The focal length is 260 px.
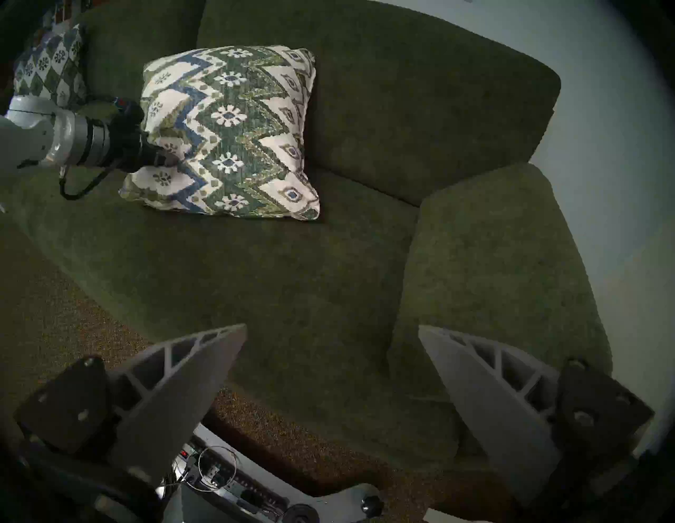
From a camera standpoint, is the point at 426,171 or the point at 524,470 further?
the point at 426,171

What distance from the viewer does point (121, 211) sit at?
1.660ft

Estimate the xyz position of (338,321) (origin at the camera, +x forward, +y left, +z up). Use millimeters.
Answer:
(448, -10, -109)

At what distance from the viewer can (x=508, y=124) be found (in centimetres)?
52.5

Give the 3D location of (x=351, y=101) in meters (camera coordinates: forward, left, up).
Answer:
(0.598, -0.046, 0.387)

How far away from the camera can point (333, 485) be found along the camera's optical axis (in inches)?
27.42

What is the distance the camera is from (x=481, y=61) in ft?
1.596

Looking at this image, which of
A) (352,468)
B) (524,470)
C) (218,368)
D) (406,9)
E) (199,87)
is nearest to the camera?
(524,470)

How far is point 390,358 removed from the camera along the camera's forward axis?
0.367 metres

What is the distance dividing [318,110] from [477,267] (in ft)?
1.765

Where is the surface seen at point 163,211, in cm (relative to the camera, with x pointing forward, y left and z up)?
(52.4, 36.7, 10.5)

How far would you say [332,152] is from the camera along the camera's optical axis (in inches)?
26.83

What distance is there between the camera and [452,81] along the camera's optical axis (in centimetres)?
51.9

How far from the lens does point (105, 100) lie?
2.622ft

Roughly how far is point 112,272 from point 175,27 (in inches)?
30.05

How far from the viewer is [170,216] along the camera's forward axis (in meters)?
0.519

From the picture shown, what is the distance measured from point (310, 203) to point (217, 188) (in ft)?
0.601

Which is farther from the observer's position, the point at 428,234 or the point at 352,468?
the point at 352,468

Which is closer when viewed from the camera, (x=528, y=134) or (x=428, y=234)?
(x=428, y=234)

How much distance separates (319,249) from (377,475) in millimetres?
760

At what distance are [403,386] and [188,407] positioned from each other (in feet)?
1.102

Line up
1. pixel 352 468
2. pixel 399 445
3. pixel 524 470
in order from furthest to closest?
pixel 352 468, pixel 399 445, pixel 524 470

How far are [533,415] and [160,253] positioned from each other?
569 mm
